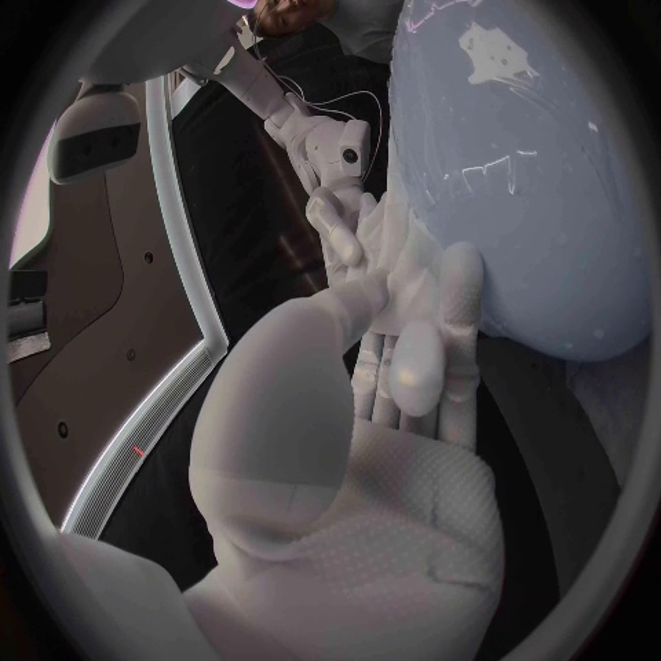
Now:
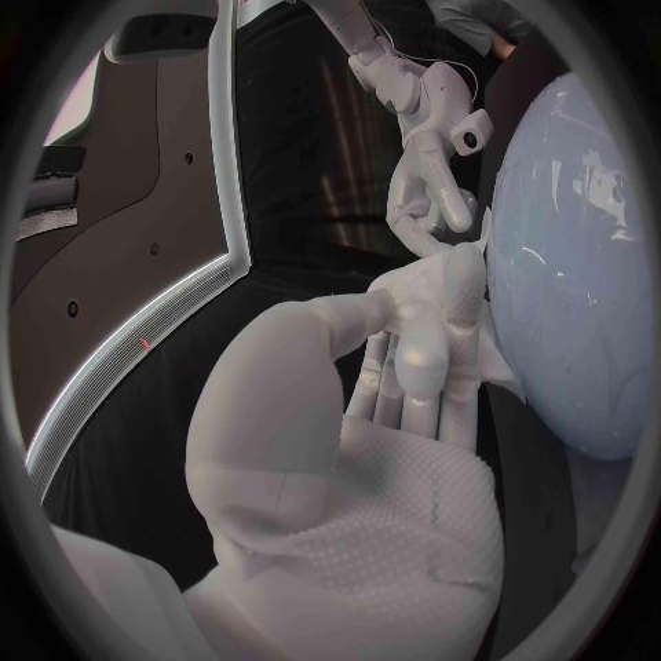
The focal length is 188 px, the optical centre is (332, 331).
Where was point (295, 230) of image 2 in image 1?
[262, 297]
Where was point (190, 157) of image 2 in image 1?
[150, 256]
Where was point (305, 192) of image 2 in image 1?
[263, 257]
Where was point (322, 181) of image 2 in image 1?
[280, 239]
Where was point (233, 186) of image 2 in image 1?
[196, 273]
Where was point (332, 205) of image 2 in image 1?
[294, 259]
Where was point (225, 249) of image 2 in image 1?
[200, 336]
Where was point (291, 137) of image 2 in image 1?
[239, 209]
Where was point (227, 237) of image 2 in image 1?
[200, 323]
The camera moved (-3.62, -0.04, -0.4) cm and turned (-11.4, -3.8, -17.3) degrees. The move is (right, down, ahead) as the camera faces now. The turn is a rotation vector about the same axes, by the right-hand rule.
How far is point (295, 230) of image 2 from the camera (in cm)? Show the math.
Same point in image 1: (262, 297)
Lens distortion: too large to triangulate
Estimated depth: about 124.6 cm
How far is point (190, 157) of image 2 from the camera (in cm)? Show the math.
Same point in image 1: (150, 256)
Lens distortion: too large to triangulate
Estimated depth: about 79.2 cm
